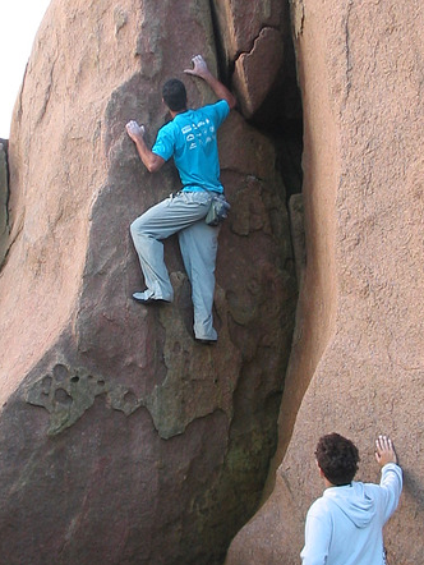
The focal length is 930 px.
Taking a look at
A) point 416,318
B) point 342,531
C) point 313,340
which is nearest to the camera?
point 342,531

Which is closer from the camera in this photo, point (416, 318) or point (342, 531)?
point (342, 531)

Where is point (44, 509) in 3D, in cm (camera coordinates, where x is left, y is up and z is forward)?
(85, -114, 467)

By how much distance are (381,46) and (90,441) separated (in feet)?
8.05

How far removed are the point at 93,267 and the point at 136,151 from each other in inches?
28.1

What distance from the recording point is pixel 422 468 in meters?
4.10

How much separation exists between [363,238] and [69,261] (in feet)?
5.32

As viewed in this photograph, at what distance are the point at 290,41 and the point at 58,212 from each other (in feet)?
5.77

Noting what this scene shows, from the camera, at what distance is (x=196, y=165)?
16.7 feet

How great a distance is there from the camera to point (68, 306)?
4886mm

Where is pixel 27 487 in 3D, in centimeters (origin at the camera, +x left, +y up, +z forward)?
(93, -103, 465)

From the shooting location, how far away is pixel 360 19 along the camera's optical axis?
468cm

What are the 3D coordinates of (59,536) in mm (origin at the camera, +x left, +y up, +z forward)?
(770, -1279, 4685)

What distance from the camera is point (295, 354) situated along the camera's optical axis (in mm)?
5381

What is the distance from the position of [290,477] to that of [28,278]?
6.39ft

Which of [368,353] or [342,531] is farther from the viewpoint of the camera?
[368,353]

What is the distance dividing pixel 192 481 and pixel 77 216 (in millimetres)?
1576

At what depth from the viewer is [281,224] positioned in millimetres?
5584

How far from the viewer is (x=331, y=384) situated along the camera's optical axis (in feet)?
14.8

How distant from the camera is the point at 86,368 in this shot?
4.78 metres

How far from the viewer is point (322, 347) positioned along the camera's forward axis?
4884mm

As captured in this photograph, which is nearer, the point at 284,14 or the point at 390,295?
the point at 390,295

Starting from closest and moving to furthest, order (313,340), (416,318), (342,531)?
(342,531) → (416,318) → (313,340)
